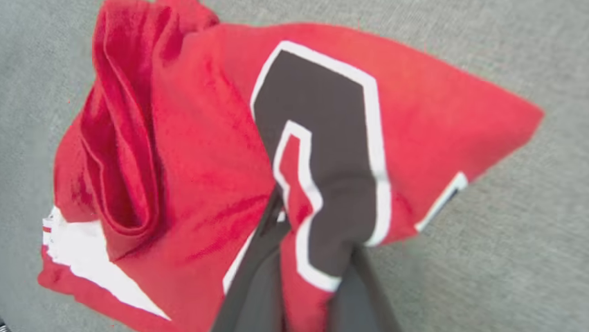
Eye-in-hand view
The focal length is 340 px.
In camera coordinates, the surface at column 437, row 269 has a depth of 5.7 inches.
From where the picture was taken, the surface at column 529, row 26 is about 6.0 inches away.
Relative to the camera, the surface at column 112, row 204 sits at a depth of 6.5 inches.
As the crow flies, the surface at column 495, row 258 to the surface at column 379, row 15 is 5.0 inches.
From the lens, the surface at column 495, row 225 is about 5.6 inches away.
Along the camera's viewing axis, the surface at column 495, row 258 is 5.5 inches out.
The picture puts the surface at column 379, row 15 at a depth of 6.9 inches.
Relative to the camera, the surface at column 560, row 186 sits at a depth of 5.4 inches.
